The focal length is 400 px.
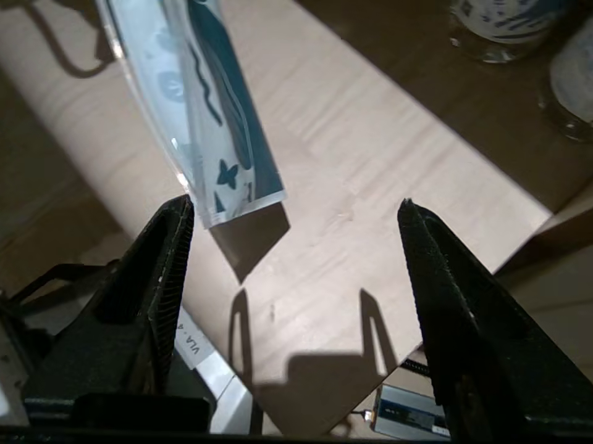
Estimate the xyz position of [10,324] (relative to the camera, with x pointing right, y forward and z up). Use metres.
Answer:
(-0.309, 0.402, -0.110)

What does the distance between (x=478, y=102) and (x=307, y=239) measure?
0.153m

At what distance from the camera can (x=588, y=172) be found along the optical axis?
0.878 feet

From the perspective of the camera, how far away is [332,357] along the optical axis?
232 mm

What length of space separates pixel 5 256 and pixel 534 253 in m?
1.283

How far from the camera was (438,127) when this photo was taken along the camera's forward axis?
278mm

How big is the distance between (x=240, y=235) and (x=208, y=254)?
0.024 metres

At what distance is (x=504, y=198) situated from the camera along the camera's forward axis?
26.2cm

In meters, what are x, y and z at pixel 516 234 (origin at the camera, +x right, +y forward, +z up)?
(0.134, 0.254, -0.008)

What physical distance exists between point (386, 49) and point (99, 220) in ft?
3.378

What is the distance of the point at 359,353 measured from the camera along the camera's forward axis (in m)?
0.233

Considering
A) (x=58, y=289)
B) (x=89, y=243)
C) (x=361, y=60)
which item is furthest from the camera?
(x=89, y=243)

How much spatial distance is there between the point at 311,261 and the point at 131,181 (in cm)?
13.6

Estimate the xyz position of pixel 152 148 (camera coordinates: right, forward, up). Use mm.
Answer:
(-103, 275, 52)

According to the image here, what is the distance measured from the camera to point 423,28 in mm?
304

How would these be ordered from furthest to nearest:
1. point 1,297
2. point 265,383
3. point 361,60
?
point 1,297
point 361,60
point 265,383

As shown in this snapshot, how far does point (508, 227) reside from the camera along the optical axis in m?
0.256

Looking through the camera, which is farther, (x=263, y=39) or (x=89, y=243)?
(x=89, y=243)

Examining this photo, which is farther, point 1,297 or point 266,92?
point 1,297

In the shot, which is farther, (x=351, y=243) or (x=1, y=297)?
(x=1, y=297)

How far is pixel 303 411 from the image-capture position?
0.226 m

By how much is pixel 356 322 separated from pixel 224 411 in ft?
1.865

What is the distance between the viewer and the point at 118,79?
29.3 cm
